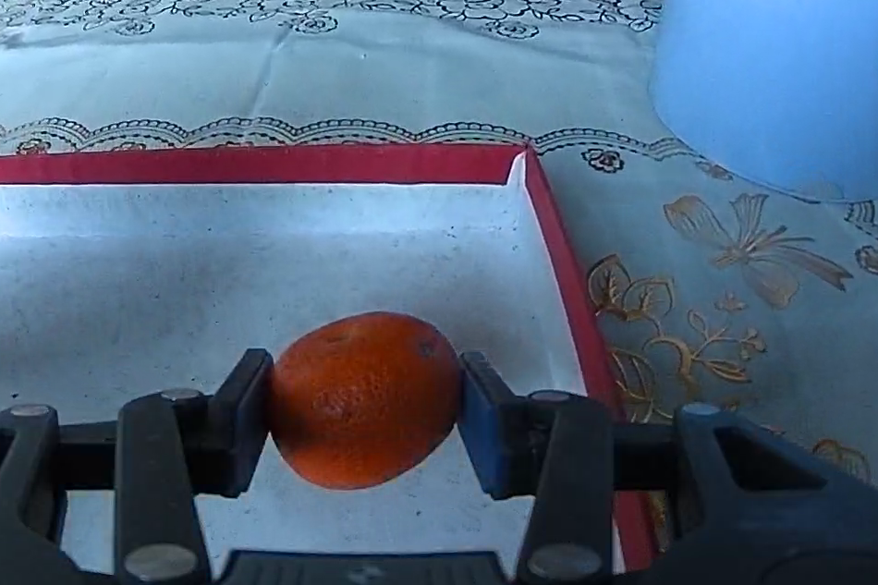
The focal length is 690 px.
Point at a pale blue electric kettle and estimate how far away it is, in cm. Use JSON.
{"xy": [811, 18], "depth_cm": 22.8}
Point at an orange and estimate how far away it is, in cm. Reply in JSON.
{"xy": [365, 394], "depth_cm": 11.6}
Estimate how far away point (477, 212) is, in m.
0.235
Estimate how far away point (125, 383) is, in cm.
19.1
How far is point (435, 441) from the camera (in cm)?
12.3
